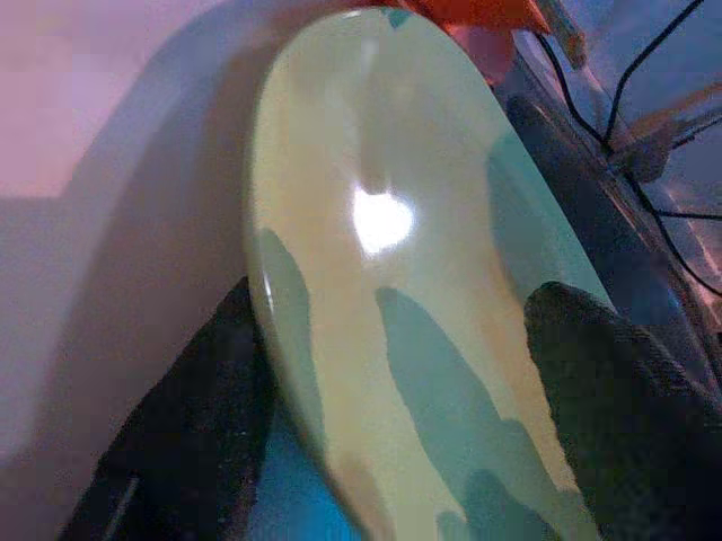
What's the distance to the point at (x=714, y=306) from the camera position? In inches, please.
26.4
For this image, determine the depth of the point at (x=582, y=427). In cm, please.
7.9
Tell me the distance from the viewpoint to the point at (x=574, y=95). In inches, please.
19.4
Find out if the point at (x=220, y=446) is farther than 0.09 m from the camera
No
